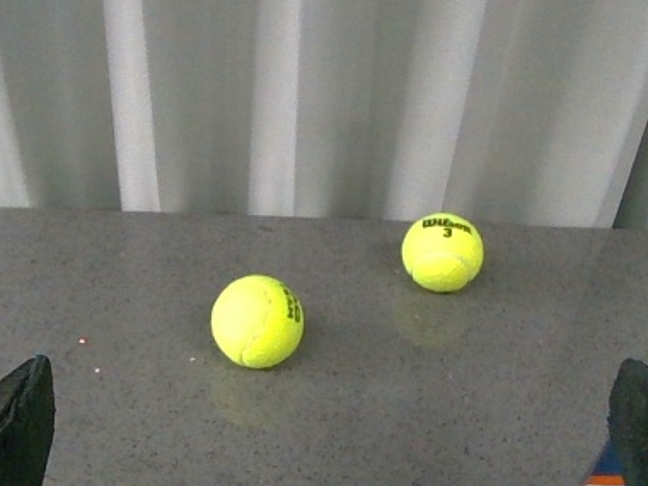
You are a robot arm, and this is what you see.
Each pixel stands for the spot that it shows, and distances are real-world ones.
How far do you reckon the point at (220, 162) is from the point at (38, 69)? Reply in plain English.
The point at (38, 69) lies at a distance from the point at (220, 162) of about 199 millimeters.

How far do you reckon the point at (36, 106) is from the point at (335, 428)? Reply in plain English.
The point at (335, 428) lies at a distance from the point at (36, 106) of about 424 millimeters.

How far do you reckon the point at (372, 481) is from the point at (101, 345)? Reply in plain English.
The point at (101, 345) lies at a distance from the point at (372, 481) of about 227 millimeters.

Tell me if the point at (220, 162) is beyond 1000 millimeters from the camera. (yes/no)
No.

Nearer to camera: the point at (36, 106), or the point at (335, 428)? Reply in plain English.
From the camera's viewpoint, the closer of the point at (36, 106) and the point at (335, 428) is the point at (335, 428).

Which is further into the scene, the point at (101, 345) or the point at (372, 481)? Reply in plain English.
Of the pair the point at (101, 345) and the point at (372, 481), the one farther out is the point at (101, 345).

